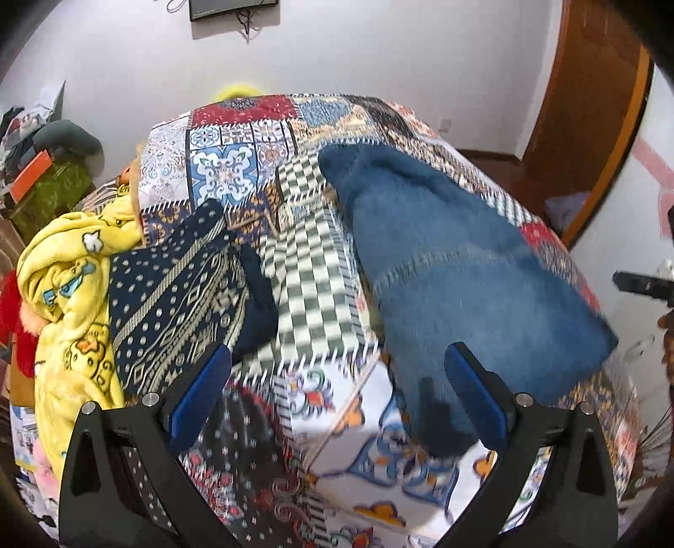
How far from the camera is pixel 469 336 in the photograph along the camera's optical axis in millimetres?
152

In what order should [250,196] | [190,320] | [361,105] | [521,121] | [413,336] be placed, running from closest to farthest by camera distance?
[413,336]
[190,320]
[250,196]
[361,105]
[521,121]

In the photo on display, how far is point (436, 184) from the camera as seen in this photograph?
0.813 feet

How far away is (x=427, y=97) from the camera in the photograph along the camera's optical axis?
1.248 metres

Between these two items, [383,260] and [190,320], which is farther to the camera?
[190,320]

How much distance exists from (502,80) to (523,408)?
206.9 centimetres

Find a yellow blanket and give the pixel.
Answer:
(63, 269)

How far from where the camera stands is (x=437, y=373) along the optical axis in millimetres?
147

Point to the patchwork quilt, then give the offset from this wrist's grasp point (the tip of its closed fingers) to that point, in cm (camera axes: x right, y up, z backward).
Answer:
[303, 269], offset (-3.5, 3.6, -13.6)

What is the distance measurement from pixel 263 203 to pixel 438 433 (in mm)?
385

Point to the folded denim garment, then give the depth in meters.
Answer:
(471, 287), 0.174 meters

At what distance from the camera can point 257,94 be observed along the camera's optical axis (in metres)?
1.028

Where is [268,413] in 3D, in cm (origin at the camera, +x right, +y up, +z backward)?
(-6.4, -13.1, -20.6)

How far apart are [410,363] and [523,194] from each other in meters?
1.957

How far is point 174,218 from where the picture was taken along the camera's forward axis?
377 millimetres

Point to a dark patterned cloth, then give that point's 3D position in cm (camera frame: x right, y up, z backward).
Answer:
(177,290), at (-20.4, -2.5, -28.2)

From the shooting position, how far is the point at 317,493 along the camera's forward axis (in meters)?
0.144

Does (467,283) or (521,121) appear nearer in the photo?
(467,283)

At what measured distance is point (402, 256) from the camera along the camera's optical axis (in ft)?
0.653

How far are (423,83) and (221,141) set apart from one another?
53.12 inches

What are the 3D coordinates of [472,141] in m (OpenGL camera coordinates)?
(1.015, 0.980, -1.591)
